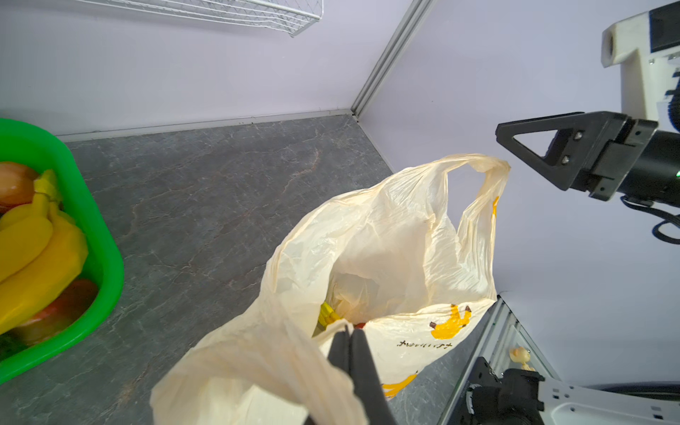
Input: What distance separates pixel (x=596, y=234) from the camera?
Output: The depth is 21 inches.
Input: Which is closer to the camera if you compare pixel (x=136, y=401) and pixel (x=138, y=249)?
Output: That would be pixel (x=136, y=401).
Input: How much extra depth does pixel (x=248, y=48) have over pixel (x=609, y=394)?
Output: 5 inches.
